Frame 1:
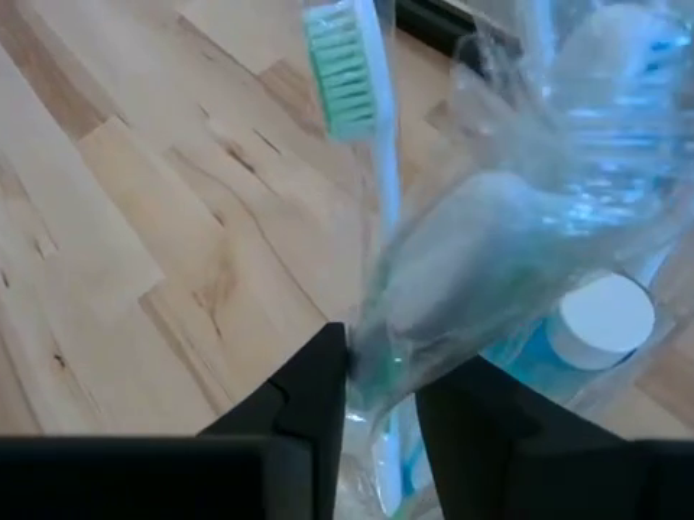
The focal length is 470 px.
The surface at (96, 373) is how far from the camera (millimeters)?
247

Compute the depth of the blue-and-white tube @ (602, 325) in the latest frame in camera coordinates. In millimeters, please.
124

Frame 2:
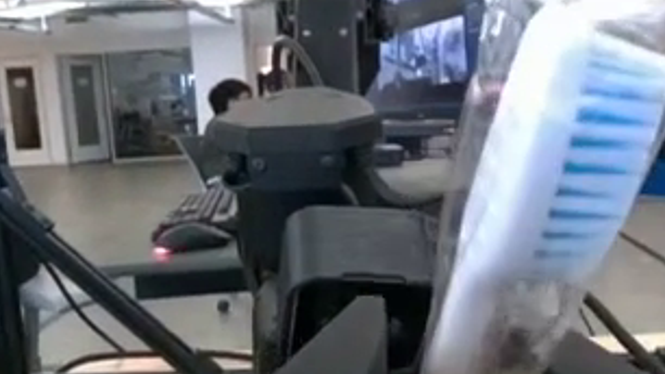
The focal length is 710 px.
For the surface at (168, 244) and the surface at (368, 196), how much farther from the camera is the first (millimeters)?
879

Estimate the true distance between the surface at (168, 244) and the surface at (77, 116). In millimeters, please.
4164

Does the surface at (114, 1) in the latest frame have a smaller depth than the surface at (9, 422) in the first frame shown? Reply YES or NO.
NO.

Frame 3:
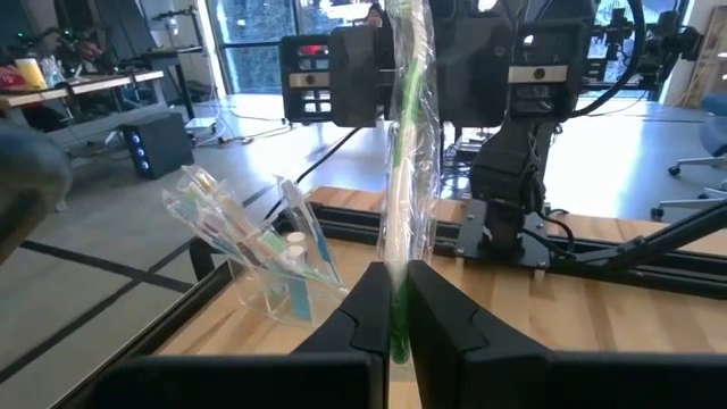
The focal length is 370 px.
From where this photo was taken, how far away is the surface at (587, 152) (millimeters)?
3080

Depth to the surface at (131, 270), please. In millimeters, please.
2007

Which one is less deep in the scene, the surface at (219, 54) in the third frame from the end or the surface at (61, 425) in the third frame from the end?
surface at (61, 425) in the third frame from the end

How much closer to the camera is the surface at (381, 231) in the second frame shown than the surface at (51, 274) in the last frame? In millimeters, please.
1823

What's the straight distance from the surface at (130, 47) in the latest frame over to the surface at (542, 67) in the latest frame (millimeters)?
4327

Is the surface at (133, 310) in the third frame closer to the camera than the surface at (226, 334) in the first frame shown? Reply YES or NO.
NO.

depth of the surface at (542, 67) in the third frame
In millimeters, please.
220

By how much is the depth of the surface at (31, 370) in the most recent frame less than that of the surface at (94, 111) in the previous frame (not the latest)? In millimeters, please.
3554

